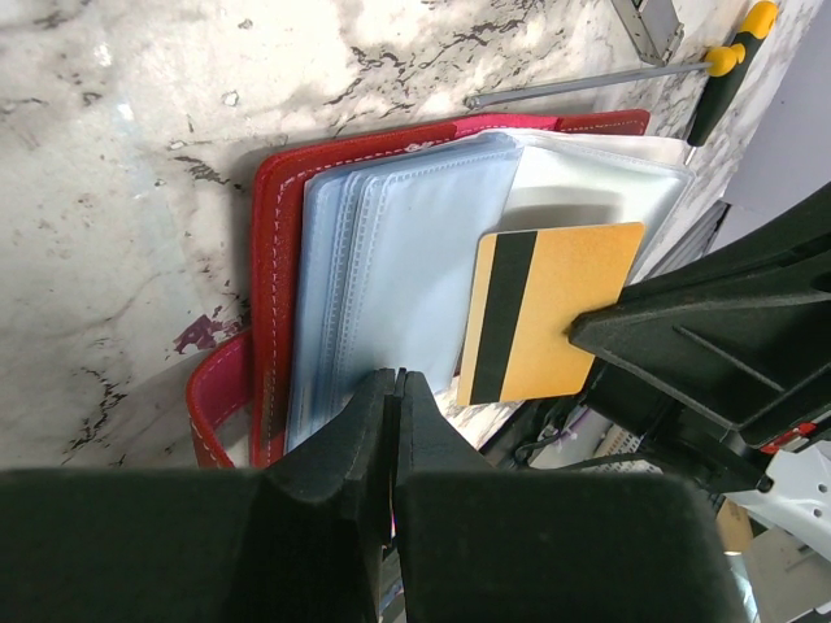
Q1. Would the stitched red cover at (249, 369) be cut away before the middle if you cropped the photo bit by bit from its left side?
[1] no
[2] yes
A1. 2

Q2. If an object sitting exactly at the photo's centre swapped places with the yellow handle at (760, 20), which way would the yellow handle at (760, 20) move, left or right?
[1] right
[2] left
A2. 2

